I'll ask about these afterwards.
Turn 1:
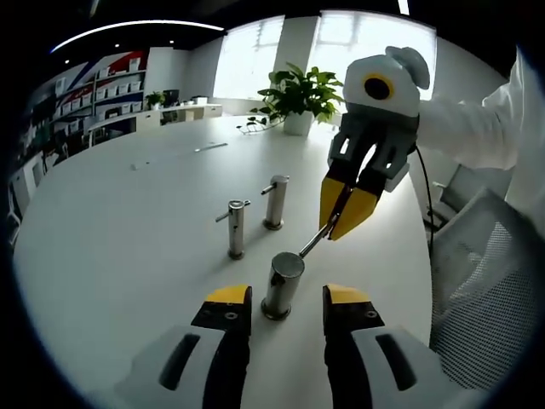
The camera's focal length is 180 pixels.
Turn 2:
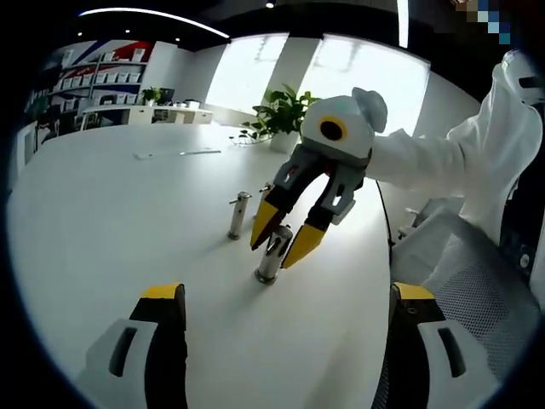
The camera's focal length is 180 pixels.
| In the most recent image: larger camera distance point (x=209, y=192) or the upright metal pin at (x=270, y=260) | point (x=209, y=192) |
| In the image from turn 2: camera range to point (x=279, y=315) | 0.153 m |
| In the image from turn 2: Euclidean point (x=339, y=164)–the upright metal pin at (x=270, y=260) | 0.125 m |
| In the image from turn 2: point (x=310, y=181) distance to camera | 0.200 m |
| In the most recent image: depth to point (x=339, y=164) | 0.189 m |
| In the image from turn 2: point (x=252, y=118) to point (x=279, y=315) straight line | 3.447 m |
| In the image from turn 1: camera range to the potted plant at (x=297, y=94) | 0.680 m |
